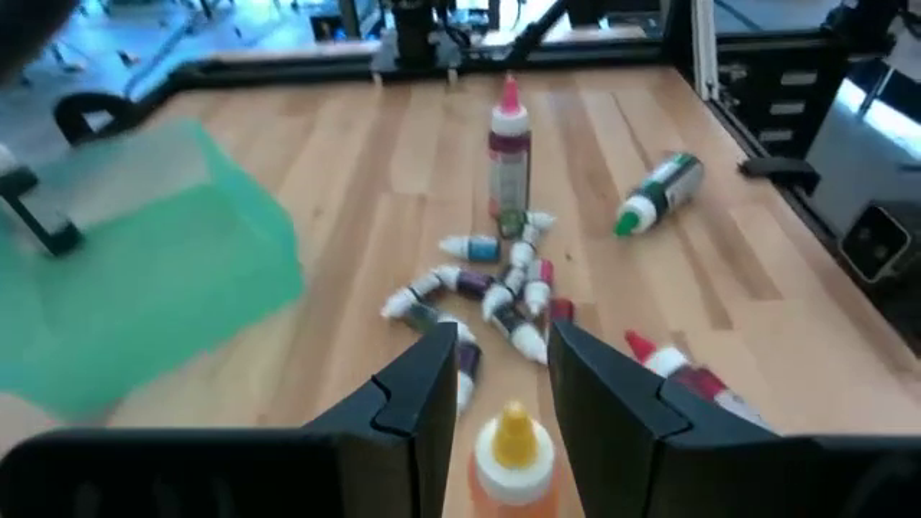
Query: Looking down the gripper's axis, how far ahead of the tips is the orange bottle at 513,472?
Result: Approx. 2.1 centimetres.
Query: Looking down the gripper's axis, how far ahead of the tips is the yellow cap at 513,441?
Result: Approx. 2.2 centimetres.
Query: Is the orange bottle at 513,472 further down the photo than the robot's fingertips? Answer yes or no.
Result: Yes.
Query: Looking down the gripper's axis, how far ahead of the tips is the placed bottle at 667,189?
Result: Approx. 27.7 centimetres.
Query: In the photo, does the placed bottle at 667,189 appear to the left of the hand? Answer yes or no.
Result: No.
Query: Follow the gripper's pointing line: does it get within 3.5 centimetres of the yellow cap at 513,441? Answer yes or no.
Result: No.
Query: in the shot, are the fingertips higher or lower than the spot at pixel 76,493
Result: Higher.
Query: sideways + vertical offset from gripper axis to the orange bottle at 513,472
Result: Right 0.6 centimetres; down 5.9 centimetres.
